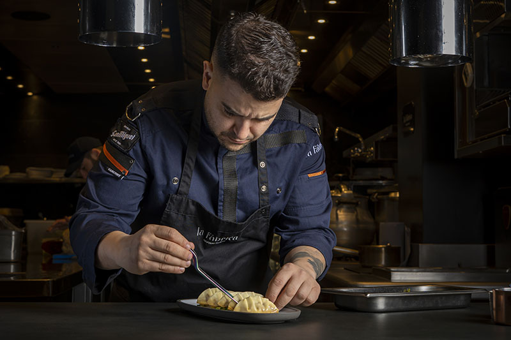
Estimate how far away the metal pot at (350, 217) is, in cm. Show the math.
Edges: (345, 185), (346, 248)
Real span ≈ 35.3 cm
Span in pixels = √((346 - 345)² + (248 - 185)²) = 63 px
Focal length ≈ 590 px
Distance from the camera = focal length × real span / span in pixels = 590 × 35.3 / 63 = 330.6 cm
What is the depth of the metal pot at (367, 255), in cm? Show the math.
Edges: (336, 257), (401, 255)
Real span ≈ 30.7 cm
Span in pixels = √((401 - 336)² + (257 - 255)²) = 65 px
Distance from the camera = focal length × real span / span in pixels = 590 × 30.7 / 65 = 278.7 cm
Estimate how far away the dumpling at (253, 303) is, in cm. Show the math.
Edges: (233, 310), (279, 310)
Real span ≈ 9.0 cm
Span in pixels = 279 - 233 = 46 px
Distance from the camera = focal length × real span / span in pixels = 590 × 9.0 / 46 = 115.4 cm
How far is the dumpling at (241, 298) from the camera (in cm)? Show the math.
Edges: (231, 294), (262, 296)
Real span ≈ 6.4 cm
Span in pixels = √((262 - 231)² + (296 - 294)²) = 31 px
Distance from the camera = focal length × real span / span in pixels = 590 × 6.4 / 31 = 121.8 cm
